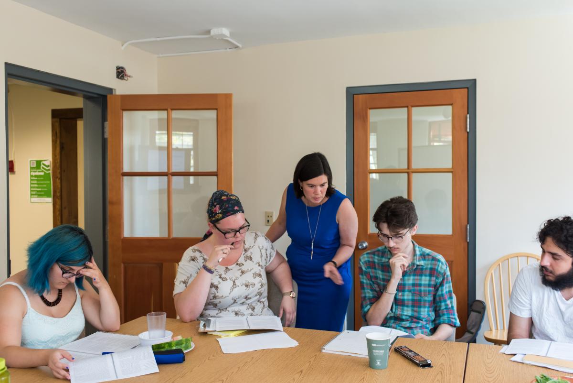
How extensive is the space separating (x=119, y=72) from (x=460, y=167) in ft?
8.32

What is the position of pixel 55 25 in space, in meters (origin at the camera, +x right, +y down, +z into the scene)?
(-1.47, -1.05, 3.22)

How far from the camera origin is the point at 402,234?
221 centimetres

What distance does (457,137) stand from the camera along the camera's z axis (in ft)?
11.4

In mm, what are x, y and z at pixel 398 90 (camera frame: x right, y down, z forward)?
(791, -715, 3576)

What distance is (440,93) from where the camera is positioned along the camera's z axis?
3.48 meters

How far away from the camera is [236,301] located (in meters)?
2.22

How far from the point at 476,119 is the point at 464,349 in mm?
2029

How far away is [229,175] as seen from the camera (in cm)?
362

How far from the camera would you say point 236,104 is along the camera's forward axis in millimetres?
3953

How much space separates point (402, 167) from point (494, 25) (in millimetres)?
1105

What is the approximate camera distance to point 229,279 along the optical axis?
221 centimetres

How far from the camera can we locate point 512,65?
333 cm

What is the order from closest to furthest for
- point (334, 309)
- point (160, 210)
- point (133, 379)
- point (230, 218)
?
point (133, 379)
point (230, 218)
point (334, 309)
point (160, 210)

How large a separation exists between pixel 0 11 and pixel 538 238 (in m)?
3.01

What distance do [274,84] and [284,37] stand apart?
37 cm

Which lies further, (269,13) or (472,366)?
(269,13)

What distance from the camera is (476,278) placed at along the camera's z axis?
3420mm

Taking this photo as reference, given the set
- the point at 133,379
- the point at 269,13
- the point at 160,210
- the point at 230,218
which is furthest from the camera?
the point at 160,210

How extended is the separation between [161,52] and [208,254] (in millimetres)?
2369

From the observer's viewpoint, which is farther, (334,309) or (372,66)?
(372,66)

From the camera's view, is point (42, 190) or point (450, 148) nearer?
point (450, 148)

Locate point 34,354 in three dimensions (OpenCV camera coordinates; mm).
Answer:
(-813, 525, 1632)
